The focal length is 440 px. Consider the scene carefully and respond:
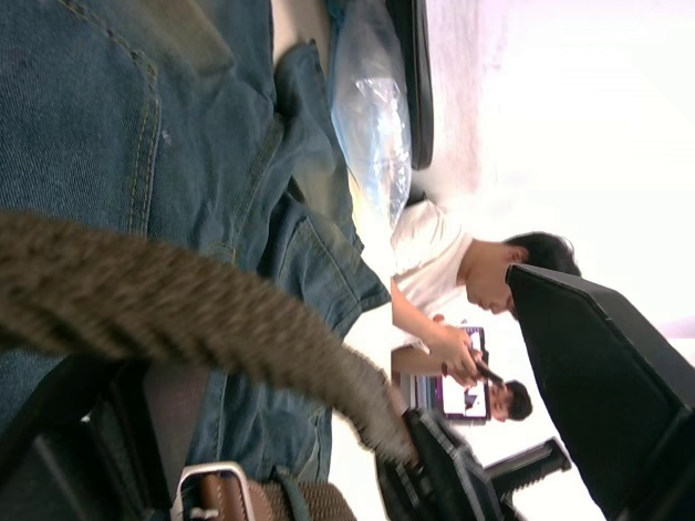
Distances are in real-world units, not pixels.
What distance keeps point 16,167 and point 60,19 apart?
58 millimetres

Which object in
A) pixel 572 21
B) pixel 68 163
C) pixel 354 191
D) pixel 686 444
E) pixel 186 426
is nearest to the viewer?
pixel 686 444

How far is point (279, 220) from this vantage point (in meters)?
0.292

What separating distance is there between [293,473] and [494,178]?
0.912m

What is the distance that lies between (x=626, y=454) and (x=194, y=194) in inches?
7.59

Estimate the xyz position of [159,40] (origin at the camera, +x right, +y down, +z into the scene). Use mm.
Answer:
(-85, -100, 194)

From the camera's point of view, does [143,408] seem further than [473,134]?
No

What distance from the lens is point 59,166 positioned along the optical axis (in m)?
0.143

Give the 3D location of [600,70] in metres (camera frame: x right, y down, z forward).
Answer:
(0.432, -0.326, 0.732)

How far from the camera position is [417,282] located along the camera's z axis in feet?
3.379

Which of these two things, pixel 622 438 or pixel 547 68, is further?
pixel 547 68

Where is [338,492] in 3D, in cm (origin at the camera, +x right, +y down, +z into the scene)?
(-0.6, 14.3, 26.7)

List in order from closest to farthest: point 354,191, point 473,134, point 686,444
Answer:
point 686,444, point 354,191, point 473,134

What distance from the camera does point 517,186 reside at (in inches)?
42.13

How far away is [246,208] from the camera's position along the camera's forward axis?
0.819 ft

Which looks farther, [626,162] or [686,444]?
[626,162]

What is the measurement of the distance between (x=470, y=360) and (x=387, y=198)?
56.3cm

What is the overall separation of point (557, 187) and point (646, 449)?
1135mm

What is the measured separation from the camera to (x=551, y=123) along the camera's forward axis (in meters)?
0.859

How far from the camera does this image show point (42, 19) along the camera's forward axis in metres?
0.142

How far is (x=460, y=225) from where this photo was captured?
103.6cm

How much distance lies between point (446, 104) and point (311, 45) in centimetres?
50.1

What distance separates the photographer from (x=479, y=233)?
3.433ft
